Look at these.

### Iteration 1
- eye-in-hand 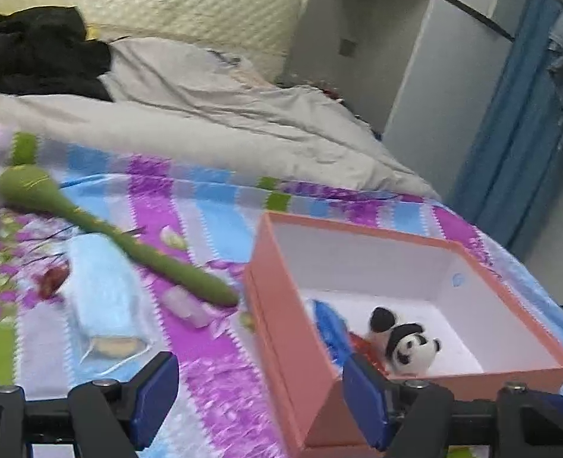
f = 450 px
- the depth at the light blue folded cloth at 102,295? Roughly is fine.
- Looks like 48 cm.

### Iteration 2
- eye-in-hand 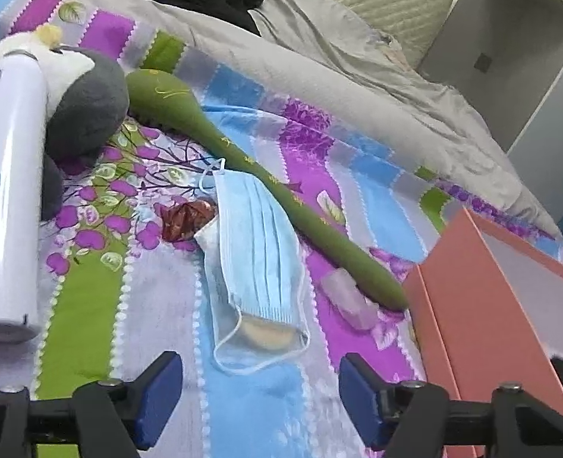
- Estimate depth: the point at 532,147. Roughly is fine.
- 189 cm or so.

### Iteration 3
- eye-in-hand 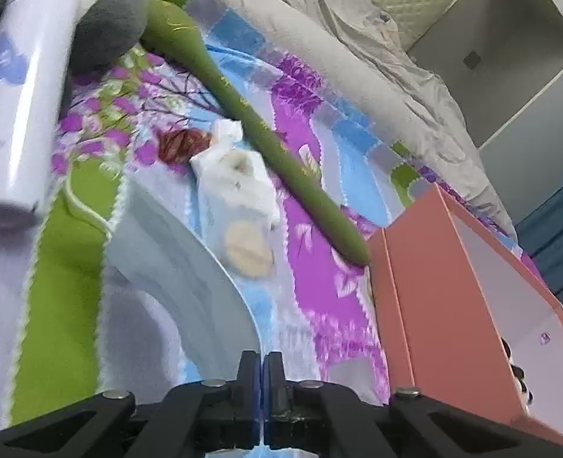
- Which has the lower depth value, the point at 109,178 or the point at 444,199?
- The point at 109,178, it seems.
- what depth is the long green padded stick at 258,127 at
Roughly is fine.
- The depth is 51 cm.
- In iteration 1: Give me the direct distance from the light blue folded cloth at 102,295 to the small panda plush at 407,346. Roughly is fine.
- It comes to 37 cm.
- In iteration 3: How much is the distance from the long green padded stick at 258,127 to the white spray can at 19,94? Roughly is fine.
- roughly 31 cm
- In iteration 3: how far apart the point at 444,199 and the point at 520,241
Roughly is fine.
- About 226 cm, straight-line.
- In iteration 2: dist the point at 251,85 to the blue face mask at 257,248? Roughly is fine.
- I get 35 cm.
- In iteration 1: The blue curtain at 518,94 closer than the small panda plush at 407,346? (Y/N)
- N.
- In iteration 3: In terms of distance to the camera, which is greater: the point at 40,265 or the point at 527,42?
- Looks like the point at 527,42.
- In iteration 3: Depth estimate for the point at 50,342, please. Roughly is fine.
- Looks like 21 cm.
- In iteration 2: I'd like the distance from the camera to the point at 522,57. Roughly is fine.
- Maybe 188 cm.
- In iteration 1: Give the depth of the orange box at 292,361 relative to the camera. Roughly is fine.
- The orange box at 292,361 sits about 42 cm away.
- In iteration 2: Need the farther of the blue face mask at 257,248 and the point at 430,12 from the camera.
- I'd go with the point at 430,12.
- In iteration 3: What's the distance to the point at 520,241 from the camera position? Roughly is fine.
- It's roughly 239 cm from the lens.
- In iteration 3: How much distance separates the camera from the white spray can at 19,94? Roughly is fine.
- Roughly 23 cm from the viewpoint.
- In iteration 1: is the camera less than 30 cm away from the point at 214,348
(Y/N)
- N.
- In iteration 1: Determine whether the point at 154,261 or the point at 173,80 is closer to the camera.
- It looks like the point at 154,261 is nearer.
